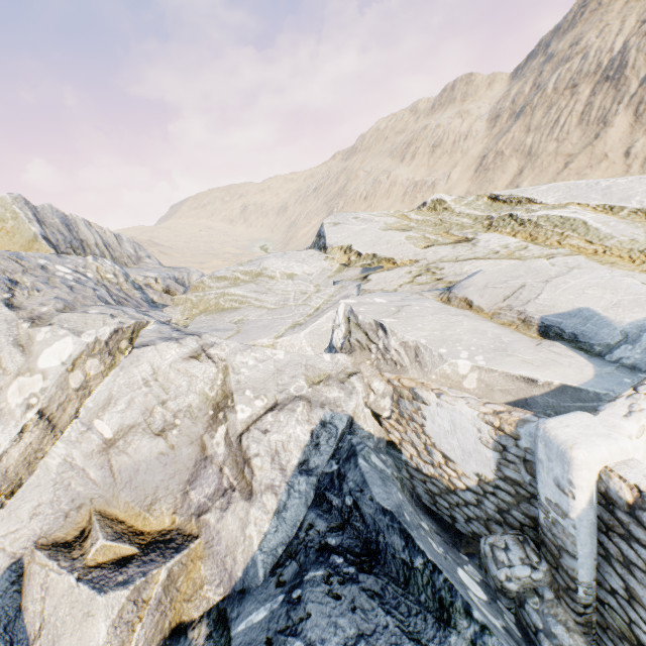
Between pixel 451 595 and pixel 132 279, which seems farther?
pixel 132 279

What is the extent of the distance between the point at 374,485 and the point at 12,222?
1973 cm

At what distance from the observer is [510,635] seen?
3.74 meters

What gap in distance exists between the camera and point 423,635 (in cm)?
348

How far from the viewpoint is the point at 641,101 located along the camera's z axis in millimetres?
37281

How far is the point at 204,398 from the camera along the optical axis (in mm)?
6473

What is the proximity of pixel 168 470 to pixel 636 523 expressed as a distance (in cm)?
659

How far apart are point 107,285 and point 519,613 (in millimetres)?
14822

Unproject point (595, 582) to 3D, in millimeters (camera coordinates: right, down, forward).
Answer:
(3352, 3203, 3980)

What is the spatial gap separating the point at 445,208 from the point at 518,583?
1396cm

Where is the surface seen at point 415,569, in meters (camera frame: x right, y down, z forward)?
(1.13, 3.01, 3.94)

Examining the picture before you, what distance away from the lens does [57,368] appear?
6535 millimetres

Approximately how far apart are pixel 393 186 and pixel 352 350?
7136 centimetres

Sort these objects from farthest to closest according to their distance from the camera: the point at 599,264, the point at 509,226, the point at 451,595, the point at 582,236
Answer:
the point at 509,226 → the point at 582,236 → the point at 599,264 → the point at 451,595

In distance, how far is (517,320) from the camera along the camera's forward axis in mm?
7406

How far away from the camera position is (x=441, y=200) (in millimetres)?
14859

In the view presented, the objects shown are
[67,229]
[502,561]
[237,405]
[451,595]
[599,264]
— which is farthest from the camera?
[67,229]

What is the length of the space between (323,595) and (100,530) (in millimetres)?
3828

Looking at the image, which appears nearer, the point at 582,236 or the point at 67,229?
the point at 582,236

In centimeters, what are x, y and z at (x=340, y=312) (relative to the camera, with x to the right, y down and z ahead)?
(42, -25, 772)

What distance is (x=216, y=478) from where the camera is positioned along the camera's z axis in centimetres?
566

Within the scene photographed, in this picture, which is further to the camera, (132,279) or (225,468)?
(132,279)

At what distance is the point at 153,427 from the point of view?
622cm
